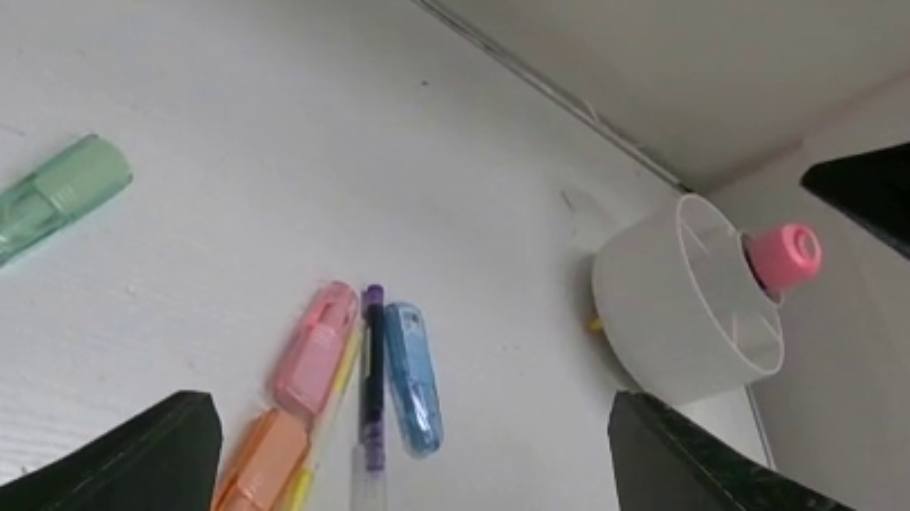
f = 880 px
Input: Fingertips to the pink highlighter located at (312, 357), what's the distance (inches)?
Output: About 10.9 inches.
